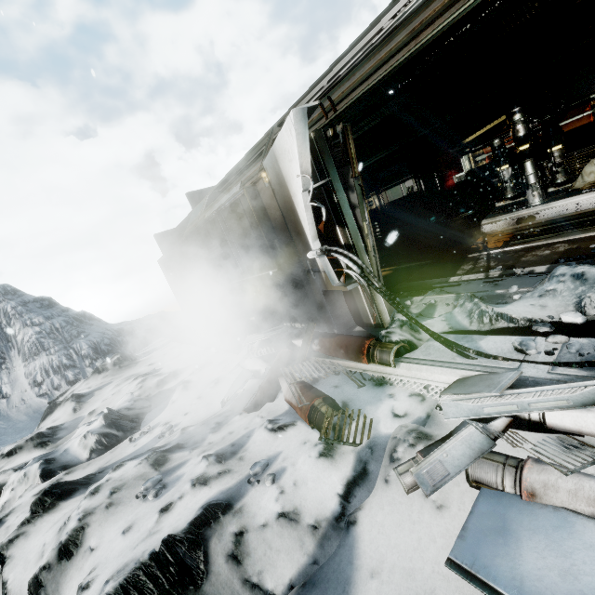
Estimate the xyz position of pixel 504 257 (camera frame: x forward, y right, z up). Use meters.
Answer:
(6.23, 4.33, 0.83)

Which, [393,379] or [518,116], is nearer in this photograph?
[393,379]

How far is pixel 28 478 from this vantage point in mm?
4395

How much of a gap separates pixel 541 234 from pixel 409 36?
19.4 feet

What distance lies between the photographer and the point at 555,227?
6695 millimetres

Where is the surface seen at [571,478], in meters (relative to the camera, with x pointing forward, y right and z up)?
(1.51, 1.39, -0.92)

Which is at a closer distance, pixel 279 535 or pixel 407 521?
pixel 407 521

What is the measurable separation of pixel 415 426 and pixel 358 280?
156cm

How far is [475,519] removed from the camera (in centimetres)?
167

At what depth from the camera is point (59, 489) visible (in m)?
3.58

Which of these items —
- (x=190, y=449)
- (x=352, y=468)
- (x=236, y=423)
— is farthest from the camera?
(x=236, y=423)

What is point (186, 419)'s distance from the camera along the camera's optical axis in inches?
184

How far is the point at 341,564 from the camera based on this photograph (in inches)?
77.5

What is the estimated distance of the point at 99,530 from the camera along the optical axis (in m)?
2.48

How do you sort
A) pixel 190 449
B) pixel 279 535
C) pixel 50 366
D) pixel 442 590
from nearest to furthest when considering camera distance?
pixel 442 590
pixel 279 535
pixel 190 449
pixel 50 366

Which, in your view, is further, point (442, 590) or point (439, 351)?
point (439, 351)

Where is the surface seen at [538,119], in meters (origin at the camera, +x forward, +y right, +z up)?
(7.36, 5.97, 4.40)

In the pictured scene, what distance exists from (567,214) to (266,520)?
8.78 m

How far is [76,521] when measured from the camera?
256cm

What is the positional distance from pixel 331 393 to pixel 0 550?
3.68 metres

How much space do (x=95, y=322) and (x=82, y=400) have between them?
6.66m

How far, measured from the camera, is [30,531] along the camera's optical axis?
3148 millimetres

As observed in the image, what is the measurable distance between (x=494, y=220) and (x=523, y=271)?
4000 millimetres
